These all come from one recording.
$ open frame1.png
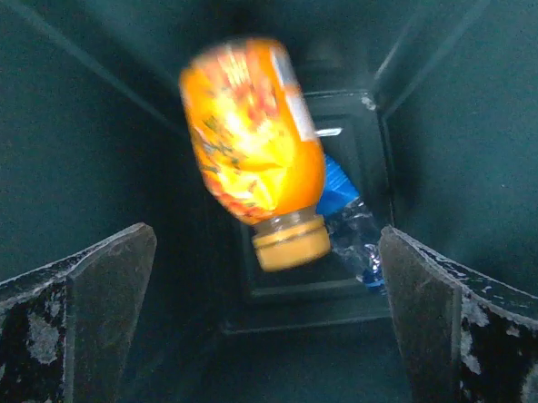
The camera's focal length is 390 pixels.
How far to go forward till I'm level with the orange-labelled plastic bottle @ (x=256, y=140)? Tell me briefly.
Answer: It's 94 mm.
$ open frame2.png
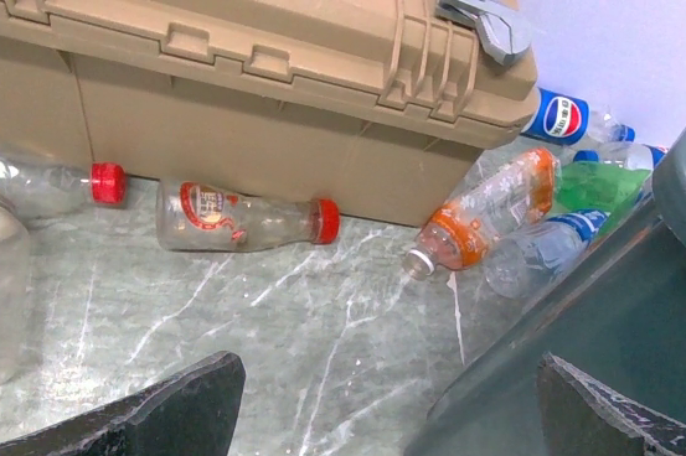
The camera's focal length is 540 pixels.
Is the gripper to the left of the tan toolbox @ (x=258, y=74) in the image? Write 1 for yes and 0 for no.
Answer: 0
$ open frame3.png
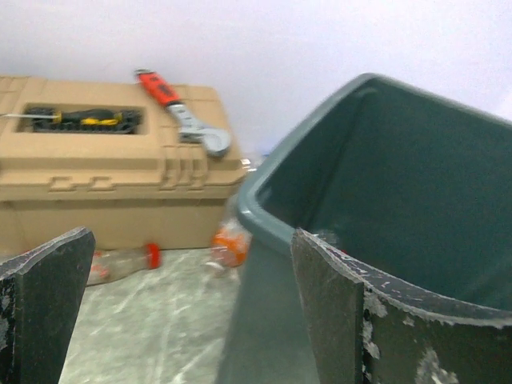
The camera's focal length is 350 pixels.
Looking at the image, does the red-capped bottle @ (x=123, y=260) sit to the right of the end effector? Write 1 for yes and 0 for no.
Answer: 0
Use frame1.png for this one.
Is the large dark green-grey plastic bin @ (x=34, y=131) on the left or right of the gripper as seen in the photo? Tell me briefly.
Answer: That's left.
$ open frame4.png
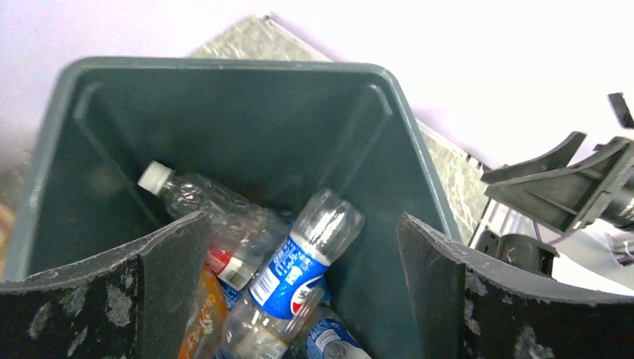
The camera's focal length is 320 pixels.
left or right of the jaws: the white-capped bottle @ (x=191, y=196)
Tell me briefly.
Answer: Should be left.
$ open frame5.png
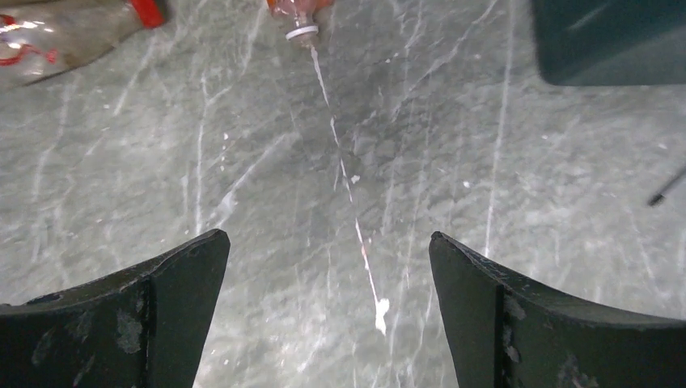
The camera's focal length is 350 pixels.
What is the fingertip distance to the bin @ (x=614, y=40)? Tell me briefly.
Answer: Distance is 278 mm.
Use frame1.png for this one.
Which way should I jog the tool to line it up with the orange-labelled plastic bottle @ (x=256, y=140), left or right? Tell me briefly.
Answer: Left, as far as I can tell.
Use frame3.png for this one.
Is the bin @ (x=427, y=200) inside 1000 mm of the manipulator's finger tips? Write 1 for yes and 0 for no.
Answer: 1
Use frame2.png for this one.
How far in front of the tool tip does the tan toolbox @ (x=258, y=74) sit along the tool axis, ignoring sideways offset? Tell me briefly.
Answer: That'd be 251 mm.
